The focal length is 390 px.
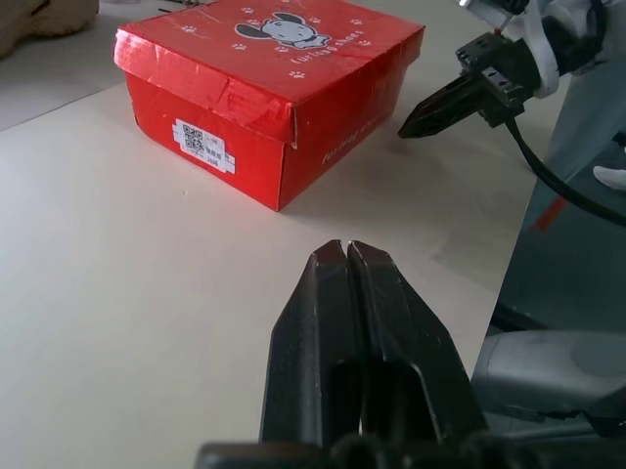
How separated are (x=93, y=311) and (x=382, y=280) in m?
0.185

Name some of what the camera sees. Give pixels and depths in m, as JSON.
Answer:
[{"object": "box", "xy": [265, 77], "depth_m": 0.229}]

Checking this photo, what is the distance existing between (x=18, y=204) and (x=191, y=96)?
132 millimetres

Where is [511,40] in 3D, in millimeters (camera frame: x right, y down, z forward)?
(142, -140, 272)

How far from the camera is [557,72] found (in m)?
0.266

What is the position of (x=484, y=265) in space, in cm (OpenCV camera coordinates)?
(11.8, 2.0, 26.3)

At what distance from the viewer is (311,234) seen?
0.260 meters

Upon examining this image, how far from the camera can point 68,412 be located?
0.169 metres

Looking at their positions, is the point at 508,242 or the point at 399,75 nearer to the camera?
the point at 508,242

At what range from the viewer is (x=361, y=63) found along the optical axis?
26.0 cm

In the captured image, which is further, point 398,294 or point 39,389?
point 39,389

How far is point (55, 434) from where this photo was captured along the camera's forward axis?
0.163 metres

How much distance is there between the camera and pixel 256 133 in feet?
0.769

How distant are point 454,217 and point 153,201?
0.217 metres

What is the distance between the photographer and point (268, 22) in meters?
0.297

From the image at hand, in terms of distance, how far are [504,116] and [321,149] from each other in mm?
146

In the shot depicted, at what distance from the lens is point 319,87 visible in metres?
0.229

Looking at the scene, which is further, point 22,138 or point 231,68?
point 22,138
